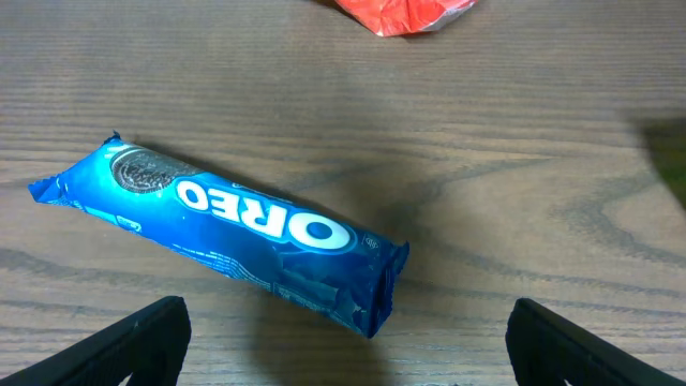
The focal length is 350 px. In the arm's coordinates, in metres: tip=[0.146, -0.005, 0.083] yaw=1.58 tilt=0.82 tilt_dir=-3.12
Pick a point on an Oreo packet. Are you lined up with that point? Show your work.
Oreo packet: pixel (327, 264)
Where the gripper would land if lowered straight down: (344, 320)
Error right in the image: about -0.008 m
Error up in the image: about 0.024 m
Image right, in the arm's axes = (cos(yaw), sin(yaw)) = (cos(1.58), sin(1.58)) = (-0.009, 1.000)
Image up, in the arm's axes = (-sin(yaw), cos(yaw)) = (-1.000, -0.009)
Move = error right * image right + error up * image up = -0.008 * (-0.009, 1.000) + 0.024 * (-1.000, -0.009) = (-0.024, -0.008) m
Goal = tip + move = (0.146, -0.005) + (-0.024, -0.008) = (0.122, -0.013) m
Length of the move = sqrt((-0.024)^2 + (-0.008)^2) = 0.025 m
Lined up (within 0.02 m)? 0.025 >= 0.02, so no
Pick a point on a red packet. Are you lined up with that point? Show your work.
Red packet: pixel (393, 17)
Where the gripper would land if lowered straight down: (344, 320)
Error right in the image: about 0.031 m
Error up in the image: about 0.196 m
Image right, in the arm's axes = (cos(yaw), sin(yaw)) = (cos(1.58), sin(1.58)) = (-0.009, 1.000)
Image up, in the arm's axes = (-sin(yaw), cos(yaw)) = (-1.000, -0.009)
Move = error right * image right + error up * image up = 0.031 * (-0.009, 1.000) + 0.196 * (-1.000, -0.009) = (-0.196, 0.029) m
Goal = tip + move = (0.146, -0.005) + (-0.196, 0.029) = (-0.050, 0.024) m
Length of the move = sqrt((-0.196)^2 + 0.029^2) = 0.198 m
Lined up (within 0.02 m)? 0.198 >= 0.02, so no
